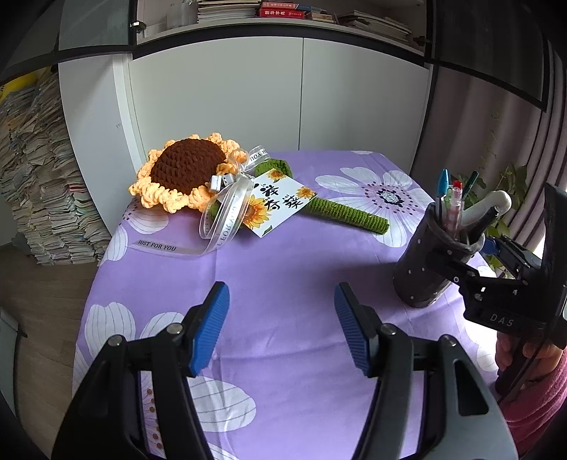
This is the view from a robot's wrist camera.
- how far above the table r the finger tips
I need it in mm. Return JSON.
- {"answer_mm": 80}
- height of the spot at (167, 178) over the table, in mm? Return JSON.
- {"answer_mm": 54}
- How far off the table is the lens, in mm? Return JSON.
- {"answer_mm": 194}
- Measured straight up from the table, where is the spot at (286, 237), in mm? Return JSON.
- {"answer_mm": 0}
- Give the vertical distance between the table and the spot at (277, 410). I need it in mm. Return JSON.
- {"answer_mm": 0}
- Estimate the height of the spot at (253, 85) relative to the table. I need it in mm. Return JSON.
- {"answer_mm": 146}
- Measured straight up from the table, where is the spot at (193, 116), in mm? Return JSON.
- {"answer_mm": 69}
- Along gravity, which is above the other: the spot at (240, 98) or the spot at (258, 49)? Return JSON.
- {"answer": "spot at (258, 49)"}
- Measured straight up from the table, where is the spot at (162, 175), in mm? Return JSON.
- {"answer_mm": 56}
